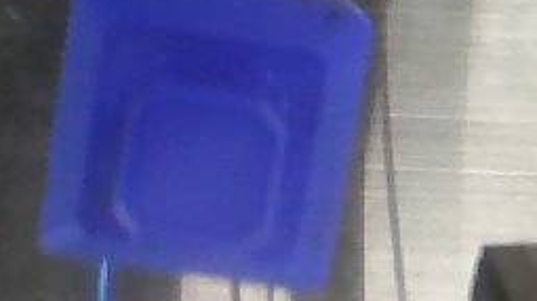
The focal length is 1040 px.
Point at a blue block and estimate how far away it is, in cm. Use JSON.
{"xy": [215, 68], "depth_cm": 15.0}
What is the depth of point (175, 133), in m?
0.151
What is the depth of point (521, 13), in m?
0.226
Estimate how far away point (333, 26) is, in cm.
15.2
